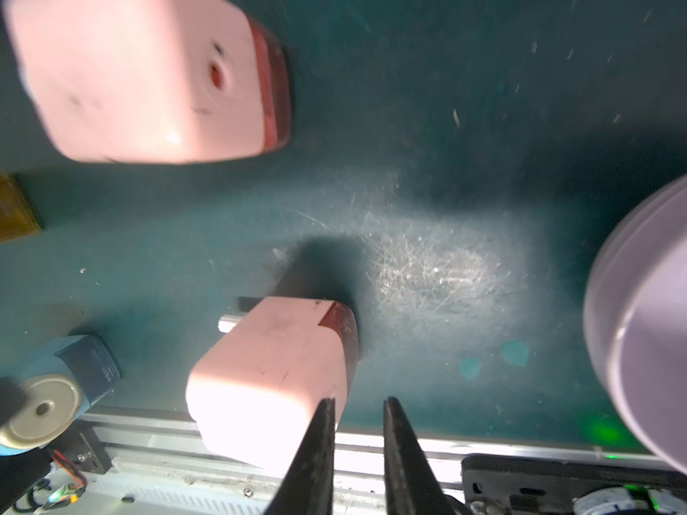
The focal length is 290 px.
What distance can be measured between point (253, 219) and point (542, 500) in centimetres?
26.0

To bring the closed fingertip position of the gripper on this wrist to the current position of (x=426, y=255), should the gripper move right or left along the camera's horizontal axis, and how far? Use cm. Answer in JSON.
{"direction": "right", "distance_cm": 4.7}

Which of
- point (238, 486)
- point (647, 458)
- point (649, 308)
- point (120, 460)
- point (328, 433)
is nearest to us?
point (328, 433)

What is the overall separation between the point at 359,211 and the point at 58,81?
0.135 m

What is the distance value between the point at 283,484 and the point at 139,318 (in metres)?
0.257

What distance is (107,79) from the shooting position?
9.9 centimetres

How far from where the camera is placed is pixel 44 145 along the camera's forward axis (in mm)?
223

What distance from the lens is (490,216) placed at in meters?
0.152

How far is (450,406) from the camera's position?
199 millimetres

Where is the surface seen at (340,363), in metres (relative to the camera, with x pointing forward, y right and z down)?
(0.151, -0.001, 0.051)

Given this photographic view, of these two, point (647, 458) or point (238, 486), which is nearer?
point (647, 458)

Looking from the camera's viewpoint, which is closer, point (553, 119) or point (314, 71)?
point (553, 119)

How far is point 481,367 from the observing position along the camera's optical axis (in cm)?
18.3

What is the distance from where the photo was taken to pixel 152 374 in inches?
11.12

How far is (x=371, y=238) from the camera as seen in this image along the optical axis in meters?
0.175

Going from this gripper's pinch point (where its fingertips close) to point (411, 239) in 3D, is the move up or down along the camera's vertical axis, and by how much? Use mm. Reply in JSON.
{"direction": "up", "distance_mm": 60}

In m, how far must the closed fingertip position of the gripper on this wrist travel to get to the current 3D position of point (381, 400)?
0.131

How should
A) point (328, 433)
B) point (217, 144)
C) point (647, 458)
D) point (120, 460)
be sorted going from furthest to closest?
point (120, 460)
point (647, 458)
point (217, 144)
point (328, 433)

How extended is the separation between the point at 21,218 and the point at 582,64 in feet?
1.286

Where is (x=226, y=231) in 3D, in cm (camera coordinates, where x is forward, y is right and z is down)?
(20.3, -8.1, -1.7)

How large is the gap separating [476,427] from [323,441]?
170 millimetres

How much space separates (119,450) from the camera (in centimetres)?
34.3

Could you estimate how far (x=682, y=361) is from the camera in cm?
14.9

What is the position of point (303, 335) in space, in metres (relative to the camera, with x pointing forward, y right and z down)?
(0.151, -0.021, 0.038)

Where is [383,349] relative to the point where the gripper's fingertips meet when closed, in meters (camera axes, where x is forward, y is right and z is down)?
(0.103, 0.026, 0.009)

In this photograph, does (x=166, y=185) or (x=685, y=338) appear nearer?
(x=685, y=338)

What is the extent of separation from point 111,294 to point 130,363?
0.071 m
